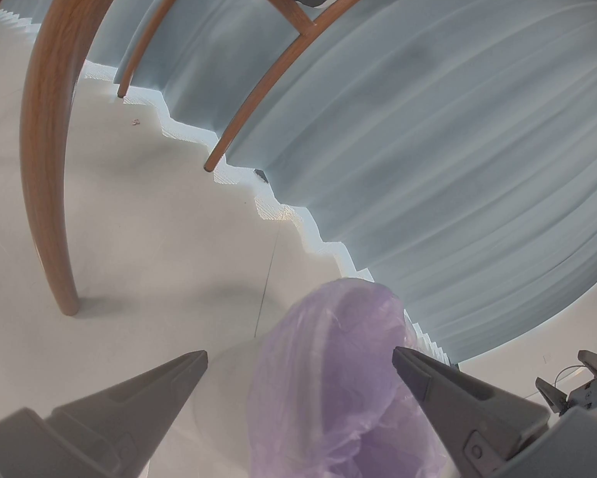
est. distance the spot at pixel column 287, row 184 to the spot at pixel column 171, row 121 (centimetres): 39.6
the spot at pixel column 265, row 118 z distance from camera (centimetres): 43.4
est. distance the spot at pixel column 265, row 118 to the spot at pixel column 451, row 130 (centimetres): 51.6
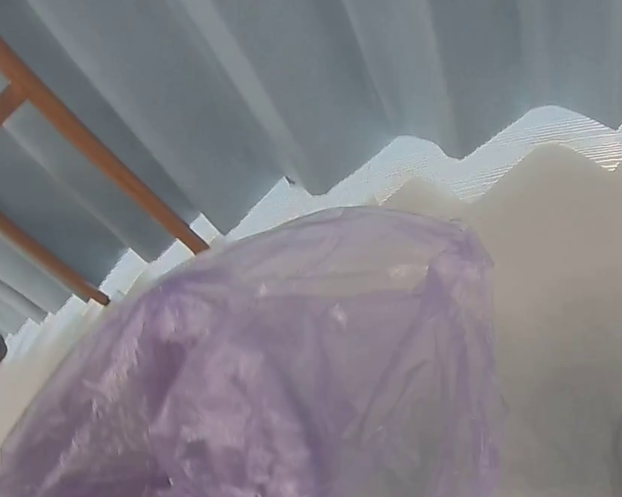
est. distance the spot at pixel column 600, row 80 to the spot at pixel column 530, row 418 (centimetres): 42.9
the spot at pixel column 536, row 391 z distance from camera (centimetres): 27.9
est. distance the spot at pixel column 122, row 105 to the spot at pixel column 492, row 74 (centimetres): 47.2
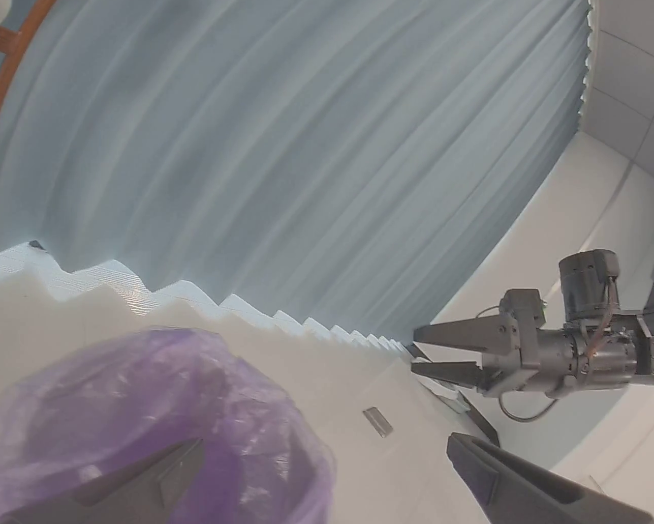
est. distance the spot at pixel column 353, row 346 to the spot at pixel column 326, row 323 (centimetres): 23.5
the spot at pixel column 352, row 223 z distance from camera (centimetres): 90.3
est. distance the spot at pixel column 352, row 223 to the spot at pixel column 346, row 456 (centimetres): 71.3
